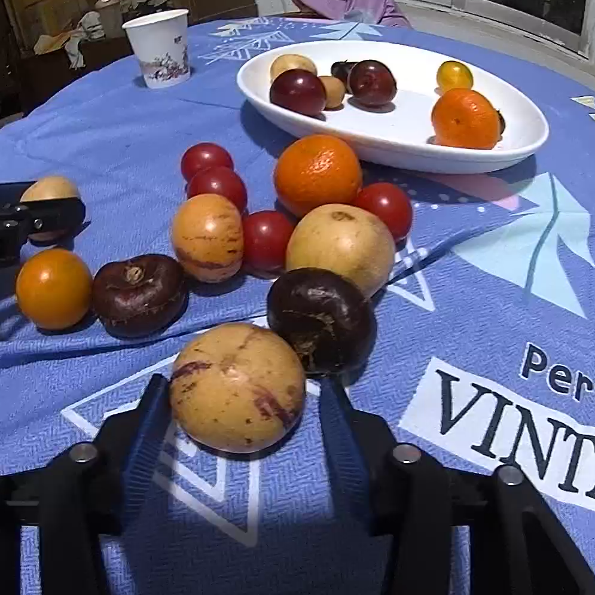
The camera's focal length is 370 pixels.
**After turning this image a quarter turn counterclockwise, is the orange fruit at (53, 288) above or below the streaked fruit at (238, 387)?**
below

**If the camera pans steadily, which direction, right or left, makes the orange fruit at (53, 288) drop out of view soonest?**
right

